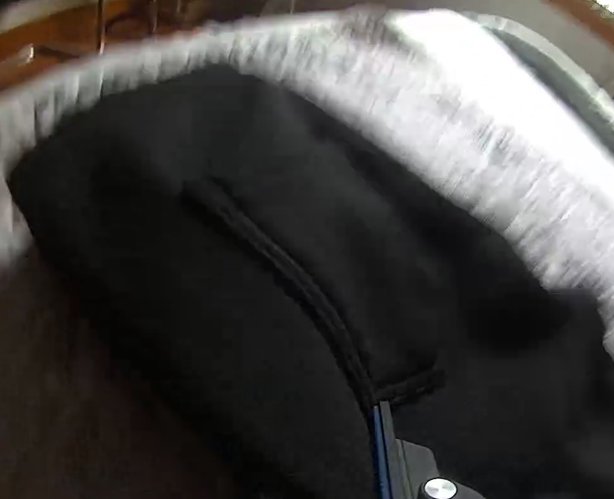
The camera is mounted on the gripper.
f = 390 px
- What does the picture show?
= A piece of black fabric with a raised seam lies on a light, fuzzy-looking surface, with part of a gripper at the bottom edge.
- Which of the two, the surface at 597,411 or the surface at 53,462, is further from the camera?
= surface at 597,411
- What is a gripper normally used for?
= A gripper is normally used for grasping and holding objects.
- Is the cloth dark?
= Yes, the cloth is black.
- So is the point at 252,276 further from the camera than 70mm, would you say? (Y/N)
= Y
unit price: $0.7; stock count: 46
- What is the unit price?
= The unit price is $0.7.
